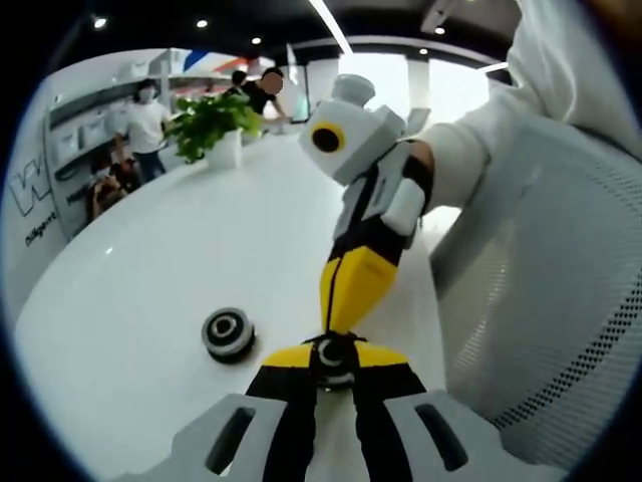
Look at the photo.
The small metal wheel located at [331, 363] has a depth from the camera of 0.11 m.
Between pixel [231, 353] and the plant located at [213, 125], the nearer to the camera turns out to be pixel [231, 353].
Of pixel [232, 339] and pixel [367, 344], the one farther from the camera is pixel [232, 339].
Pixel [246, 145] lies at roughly 1.19 m from the camera.
